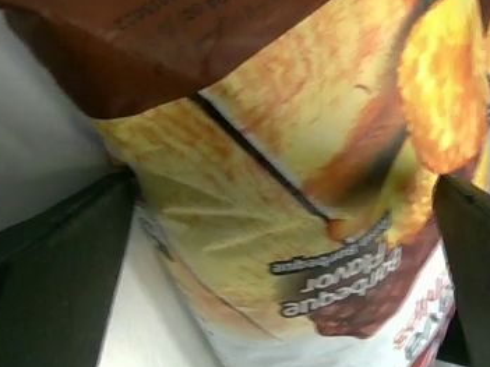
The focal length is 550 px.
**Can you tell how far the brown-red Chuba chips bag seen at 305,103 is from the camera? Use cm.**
Maybe 11.1 cm.

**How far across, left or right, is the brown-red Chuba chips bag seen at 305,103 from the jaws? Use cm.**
0.4 cm to the right.

